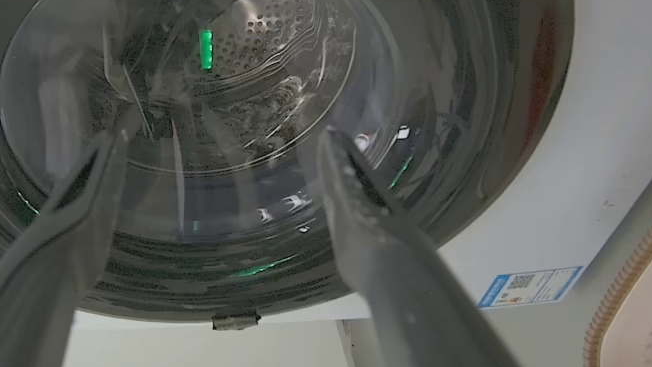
point column 120, row 74 depth - 0.363 meters
point-to-point distance point column 178, row 123–point column 232, row 348 - 1.134 meters
point column 550, row 223–point column 148, row 106 distance - 0.437 meters
point column 120, row 74 to point column 107, row 12 dist - 0.060 meters
